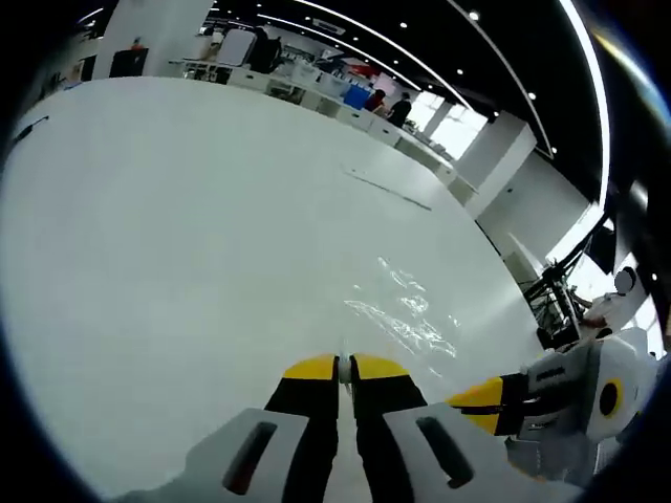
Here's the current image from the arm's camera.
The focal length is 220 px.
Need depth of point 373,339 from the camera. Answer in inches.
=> Around 8.4 inches.
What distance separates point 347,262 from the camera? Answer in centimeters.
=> Depth: 27.5 centimeters.
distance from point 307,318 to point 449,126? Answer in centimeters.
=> Around 623.2 centimeters.
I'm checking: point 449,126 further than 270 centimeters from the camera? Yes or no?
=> yes
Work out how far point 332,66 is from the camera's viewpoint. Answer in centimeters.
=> 406.0 centimeters.
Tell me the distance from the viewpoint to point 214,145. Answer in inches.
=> 12.2 inches, roughly.
